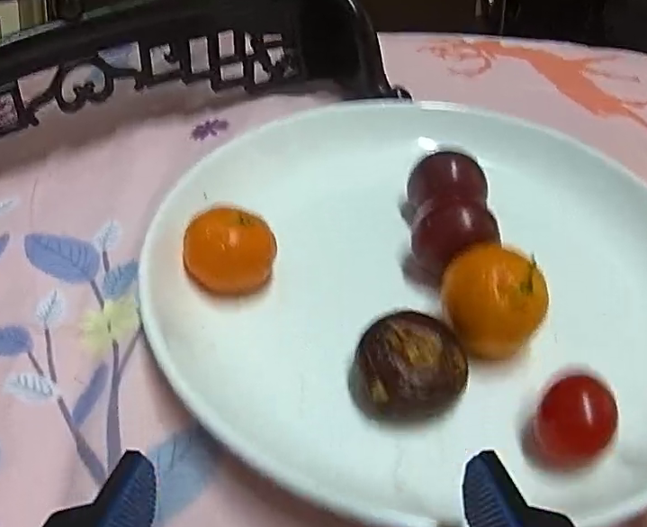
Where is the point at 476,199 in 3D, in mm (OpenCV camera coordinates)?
(66, -28, 233)

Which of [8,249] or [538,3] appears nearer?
[8,249]

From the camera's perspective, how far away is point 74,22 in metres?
0.276

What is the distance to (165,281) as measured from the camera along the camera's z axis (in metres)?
0.205

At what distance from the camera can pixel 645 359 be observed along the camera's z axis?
0.684 ft

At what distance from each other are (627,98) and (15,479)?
0.536m

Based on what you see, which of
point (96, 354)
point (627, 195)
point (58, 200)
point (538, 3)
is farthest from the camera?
point (538, 3)

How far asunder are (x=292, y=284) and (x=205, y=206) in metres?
0.057

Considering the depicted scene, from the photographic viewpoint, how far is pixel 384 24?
3.344ft

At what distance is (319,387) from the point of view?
19.6 cm

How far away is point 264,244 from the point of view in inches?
8.75

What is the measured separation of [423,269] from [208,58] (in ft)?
0.683

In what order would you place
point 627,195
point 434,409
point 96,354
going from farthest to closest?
point 627,195 > point 96,354 > point 434,409

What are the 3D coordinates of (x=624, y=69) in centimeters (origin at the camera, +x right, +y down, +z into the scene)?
(31.9, -21.2, 50.3)

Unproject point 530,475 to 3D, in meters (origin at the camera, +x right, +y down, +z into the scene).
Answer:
(0.071, 0.071, 0.169)

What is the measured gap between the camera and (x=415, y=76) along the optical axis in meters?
0.430

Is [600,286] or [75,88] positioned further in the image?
[75,88]

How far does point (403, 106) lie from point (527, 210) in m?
0.094

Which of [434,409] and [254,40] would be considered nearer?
[434,409]

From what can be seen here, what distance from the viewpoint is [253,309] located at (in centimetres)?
22.5

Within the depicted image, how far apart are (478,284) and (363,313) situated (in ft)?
0.181

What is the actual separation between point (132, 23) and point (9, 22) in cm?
79.1

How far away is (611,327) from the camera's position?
22.4 cm
